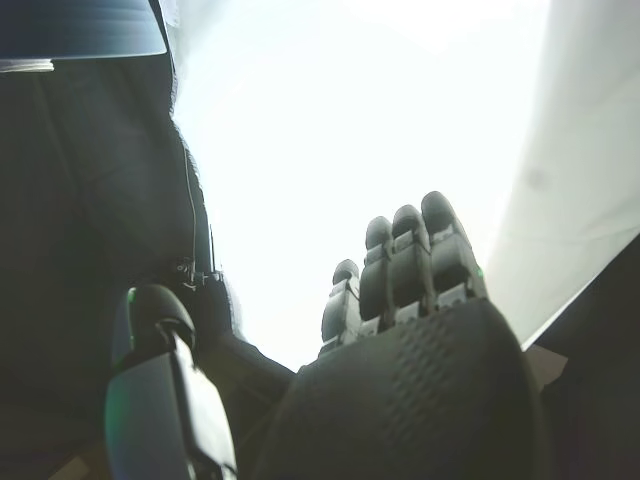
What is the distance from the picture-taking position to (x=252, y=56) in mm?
336

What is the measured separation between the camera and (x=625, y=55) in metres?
0.15

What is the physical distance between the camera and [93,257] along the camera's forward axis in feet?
2.22

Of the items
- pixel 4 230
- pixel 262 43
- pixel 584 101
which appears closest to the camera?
pixel 584 101

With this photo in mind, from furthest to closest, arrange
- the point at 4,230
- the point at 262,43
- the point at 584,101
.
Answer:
the point at 4,230 → the point at 262,43 → the point at 584,101

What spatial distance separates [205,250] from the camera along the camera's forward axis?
1.916 feet

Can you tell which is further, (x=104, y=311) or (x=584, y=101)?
(x=104, y=311)

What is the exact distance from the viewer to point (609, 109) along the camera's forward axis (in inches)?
6.74

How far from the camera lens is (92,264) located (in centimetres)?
68.0

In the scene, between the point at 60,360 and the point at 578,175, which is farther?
the point at 60,360

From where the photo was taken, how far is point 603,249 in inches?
8.55

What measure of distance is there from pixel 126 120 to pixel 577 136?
0.73 meters

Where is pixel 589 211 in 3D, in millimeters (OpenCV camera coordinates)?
(168, -21, 206)

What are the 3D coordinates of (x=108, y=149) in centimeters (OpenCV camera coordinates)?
(-47.1, -19.0, 62.0)

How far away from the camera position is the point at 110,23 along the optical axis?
18.1cm

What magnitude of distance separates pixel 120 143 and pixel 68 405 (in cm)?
64.4

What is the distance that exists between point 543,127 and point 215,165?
0.41m

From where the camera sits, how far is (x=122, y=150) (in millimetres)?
629

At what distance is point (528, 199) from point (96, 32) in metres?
0.30

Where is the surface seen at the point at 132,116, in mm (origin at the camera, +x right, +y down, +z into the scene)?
(-411, -250, 604)

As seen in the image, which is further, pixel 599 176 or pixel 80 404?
pixel 80 404

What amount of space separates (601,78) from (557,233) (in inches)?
4.07

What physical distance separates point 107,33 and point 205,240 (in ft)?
1.41
